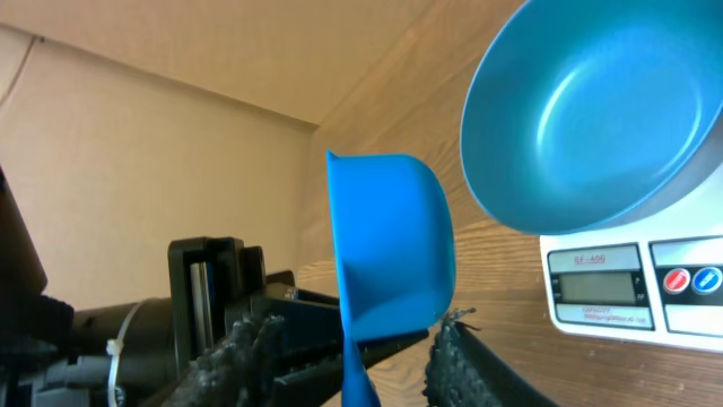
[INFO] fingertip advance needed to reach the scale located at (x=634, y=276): 12.6 cm
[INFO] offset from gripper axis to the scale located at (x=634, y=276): 18.1 cm to the right; 7.3 cm down
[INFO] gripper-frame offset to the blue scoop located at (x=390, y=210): 1.2 cm to the right; 1.1 cm up; 5.1 cm forward
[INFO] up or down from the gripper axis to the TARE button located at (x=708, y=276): down
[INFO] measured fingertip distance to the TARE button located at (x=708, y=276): 22.8 cm
